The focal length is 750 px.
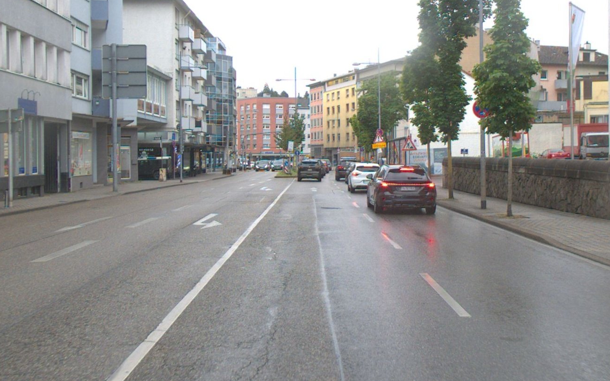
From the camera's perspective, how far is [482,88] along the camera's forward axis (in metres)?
20.3

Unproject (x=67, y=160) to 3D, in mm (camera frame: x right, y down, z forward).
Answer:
(-12503, -1487, 39879)

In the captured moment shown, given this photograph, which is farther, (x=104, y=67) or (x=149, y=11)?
(x=149, y=11)

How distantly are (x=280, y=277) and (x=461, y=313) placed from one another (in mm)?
3134

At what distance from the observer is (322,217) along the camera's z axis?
21.4m

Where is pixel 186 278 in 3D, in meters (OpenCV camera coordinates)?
(-1.59, 1.12, 10.22)

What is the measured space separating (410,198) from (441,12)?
900cm

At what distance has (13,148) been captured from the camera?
28.4 m

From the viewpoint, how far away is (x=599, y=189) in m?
18.4

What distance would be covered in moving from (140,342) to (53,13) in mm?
33799

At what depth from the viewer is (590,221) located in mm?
17993

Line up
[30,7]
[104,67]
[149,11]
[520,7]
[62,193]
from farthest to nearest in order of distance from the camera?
[149,11] → [104,67] → [62,193] → [30,7] → [520,7]

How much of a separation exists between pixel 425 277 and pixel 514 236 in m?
6.64

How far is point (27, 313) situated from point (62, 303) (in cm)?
57

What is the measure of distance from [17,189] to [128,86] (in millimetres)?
11594

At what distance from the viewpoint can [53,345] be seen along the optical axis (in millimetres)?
6455

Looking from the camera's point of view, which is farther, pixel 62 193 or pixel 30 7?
pixel 62 193

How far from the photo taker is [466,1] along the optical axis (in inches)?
1088

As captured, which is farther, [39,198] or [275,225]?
[39,198]

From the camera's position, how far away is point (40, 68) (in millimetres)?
35671

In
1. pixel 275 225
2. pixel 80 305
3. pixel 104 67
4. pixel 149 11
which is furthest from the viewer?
pixel 149 11

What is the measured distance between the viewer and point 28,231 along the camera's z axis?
18.7 m

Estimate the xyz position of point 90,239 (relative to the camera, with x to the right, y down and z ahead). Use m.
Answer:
(-4.31, 0.93, 15.34)
